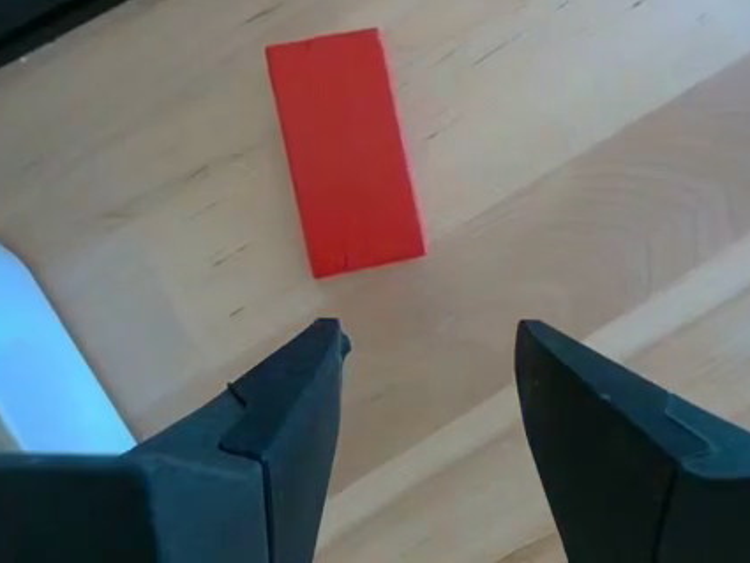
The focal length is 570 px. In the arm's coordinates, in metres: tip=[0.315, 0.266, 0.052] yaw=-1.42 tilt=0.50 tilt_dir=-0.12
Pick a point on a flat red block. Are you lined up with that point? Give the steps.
Flat red block: pixel (343, 150)
Spot straight below the gripper: (386, 343)
Offset right in the image ≈ -0.014 m
Offset up in the image ≈ 0.050 m
Image right, in the arm's axes = (cos(yaw), sin(yaw)) = (cos(-1.42), sin(-1.42)) = (0.150, -0.989)
Image up, in the arm's axes = (-sin(yaw), cos(yaw)) = (0.989, 0.150)
Move = offset right · image right + offset up · image up = -0.014 · (0.150, -0.989) + 0.050 · (0.989, 0.150) = (0.047, 0.021) m
Goal = tip + move = (0.315, 0.266) + (0.047, 0.021) = (0.362, 0.287) m
Length of the move = √(0.047² + 0.021²) = 0.051 m
Lined up (within 0.02 m)? 0.051 ≥ 0.02, so no
